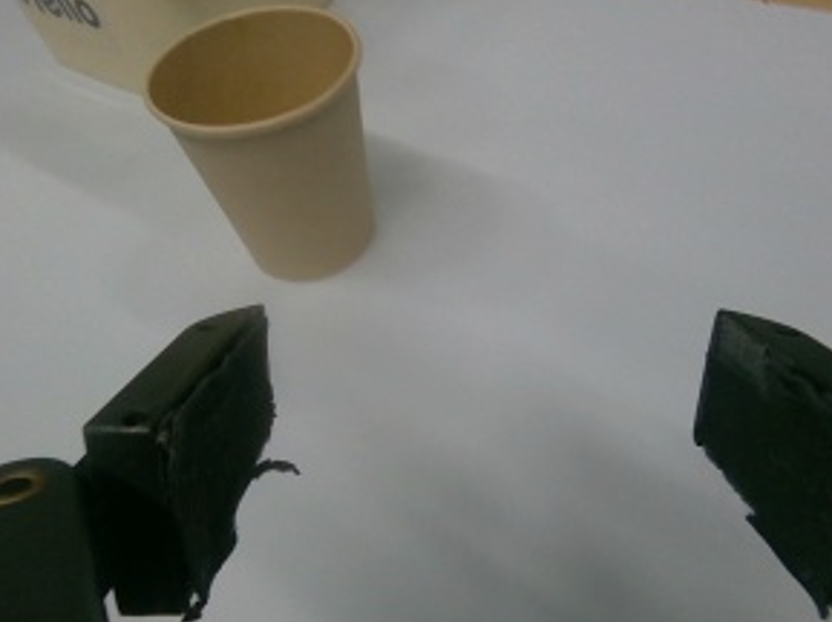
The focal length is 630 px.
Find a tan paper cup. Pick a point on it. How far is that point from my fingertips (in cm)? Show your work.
Where the fingertips would meet: pixel (471, 355), depth ≈ 11.2 cm
Tan paper cup: pixel (251, 82), depth ≈ 24.3 cm
Ahead = object depth - fingertip depth = 24.3 - 11.2 = 13.1 cm
Right of the fingertips ≈ -7.5 cm
Down from the fingertips ≈ -9.9 cm
Total distance = sqrt(ahead^2 + right^2 + down^2) = sqrt(13.1^2 + (-7.5)^2 + (-9.9)^2) = 18.1 cm
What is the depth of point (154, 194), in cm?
29.9
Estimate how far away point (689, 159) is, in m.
0.273
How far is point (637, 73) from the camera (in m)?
0.314
